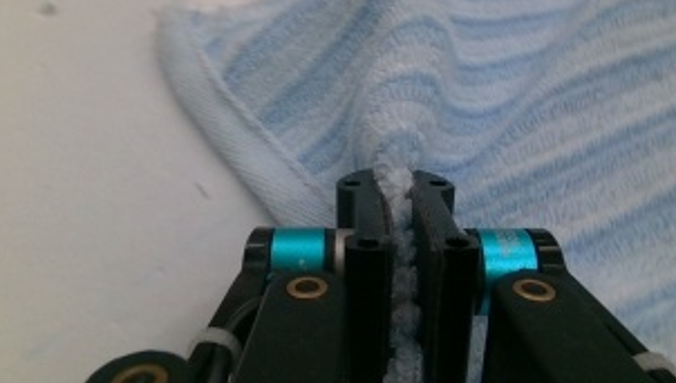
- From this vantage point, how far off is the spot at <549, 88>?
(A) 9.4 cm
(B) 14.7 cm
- (B) 14.7 cm
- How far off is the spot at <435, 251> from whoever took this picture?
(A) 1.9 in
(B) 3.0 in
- (B) 3.0 in
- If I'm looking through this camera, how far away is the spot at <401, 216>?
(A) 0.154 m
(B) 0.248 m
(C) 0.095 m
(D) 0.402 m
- (C) 0.095 m
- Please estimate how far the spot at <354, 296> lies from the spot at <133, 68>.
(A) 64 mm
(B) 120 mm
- (B) 120 mm
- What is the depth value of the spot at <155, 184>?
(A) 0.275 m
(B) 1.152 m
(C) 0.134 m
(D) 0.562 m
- (C) 0.134 m
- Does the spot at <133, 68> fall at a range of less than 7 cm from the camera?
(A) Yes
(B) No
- (B) No
